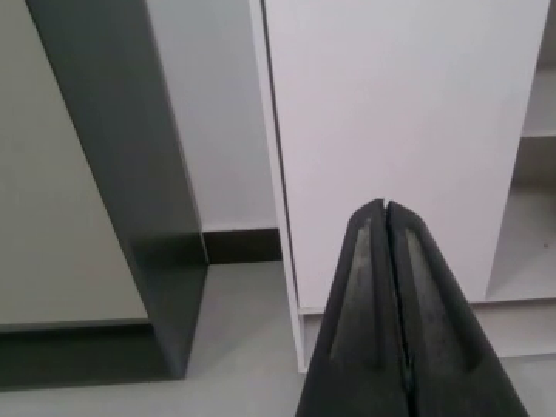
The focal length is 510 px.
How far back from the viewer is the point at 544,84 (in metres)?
0.680

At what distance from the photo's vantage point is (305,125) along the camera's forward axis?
0.531 metres

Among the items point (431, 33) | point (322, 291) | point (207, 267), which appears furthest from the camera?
point (207, 267)

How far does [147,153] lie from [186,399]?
1.188ft

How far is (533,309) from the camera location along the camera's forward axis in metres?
0.743

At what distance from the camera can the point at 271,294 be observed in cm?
91.5

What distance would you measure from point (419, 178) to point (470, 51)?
0.471 ft

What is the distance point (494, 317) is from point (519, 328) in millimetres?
40

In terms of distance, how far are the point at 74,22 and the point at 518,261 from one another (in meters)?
0.630

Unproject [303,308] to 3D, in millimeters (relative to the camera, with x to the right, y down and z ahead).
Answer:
(36, 135, 677)

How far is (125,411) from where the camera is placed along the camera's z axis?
2.484ft

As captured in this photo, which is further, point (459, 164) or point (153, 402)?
point (153, 402)

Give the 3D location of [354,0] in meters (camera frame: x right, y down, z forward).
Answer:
(0.070, -0.186, 0.459)

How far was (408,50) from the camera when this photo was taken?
0.478 metres

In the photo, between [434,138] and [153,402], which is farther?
[153,402]

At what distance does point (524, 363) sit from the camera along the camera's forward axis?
0.723 meters

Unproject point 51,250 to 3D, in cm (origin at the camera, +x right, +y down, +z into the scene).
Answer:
(-26.7, 5.2, 64.0)

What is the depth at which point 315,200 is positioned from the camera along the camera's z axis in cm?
58.0

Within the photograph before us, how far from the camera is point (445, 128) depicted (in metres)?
0.517

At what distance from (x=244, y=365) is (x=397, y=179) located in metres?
0.409

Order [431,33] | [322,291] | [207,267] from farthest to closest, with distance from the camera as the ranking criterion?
[207,267], [322,291], [431,33]

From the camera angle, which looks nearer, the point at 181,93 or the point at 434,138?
the point at 434,138

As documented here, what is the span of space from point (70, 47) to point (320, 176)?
0.279 m
